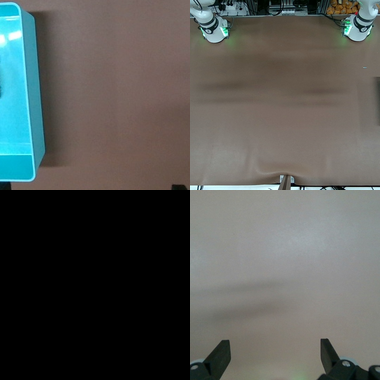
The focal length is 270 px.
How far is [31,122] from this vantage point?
50.5 centimetres

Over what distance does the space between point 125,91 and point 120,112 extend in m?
0.047

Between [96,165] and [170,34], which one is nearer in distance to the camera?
[170,34]

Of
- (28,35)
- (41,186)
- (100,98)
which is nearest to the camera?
(28,35)

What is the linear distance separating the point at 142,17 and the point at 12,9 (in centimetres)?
24.5

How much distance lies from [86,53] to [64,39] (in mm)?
53

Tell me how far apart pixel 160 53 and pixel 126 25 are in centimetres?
8.8

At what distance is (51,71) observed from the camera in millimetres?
571

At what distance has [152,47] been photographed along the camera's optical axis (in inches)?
21.31

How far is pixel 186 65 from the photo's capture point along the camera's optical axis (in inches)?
21.30

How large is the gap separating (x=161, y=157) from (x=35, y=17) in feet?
1.302

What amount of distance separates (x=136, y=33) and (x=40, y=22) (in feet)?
0.642

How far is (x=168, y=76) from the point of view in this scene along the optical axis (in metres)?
0.549

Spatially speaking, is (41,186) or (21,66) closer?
(21,66)

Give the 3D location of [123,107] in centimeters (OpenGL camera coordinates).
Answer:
(6.0, -2.6, -57.0)

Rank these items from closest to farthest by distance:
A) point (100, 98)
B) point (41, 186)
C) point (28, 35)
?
point (28, 35) < point (100, 98) < point (41, 186)

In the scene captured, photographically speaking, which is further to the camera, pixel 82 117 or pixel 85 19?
pixel 82 117

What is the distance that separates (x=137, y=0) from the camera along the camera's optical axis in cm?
52.7

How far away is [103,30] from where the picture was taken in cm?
54.4

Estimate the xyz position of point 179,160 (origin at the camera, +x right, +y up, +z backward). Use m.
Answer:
(0.184, -0.143, -0.580)

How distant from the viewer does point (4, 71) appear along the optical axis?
582 millimetres

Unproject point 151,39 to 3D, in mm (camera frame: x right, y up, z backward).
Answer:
(114, 111, -538)

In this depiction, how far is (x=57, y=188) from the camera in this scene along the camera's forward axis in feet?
2.035
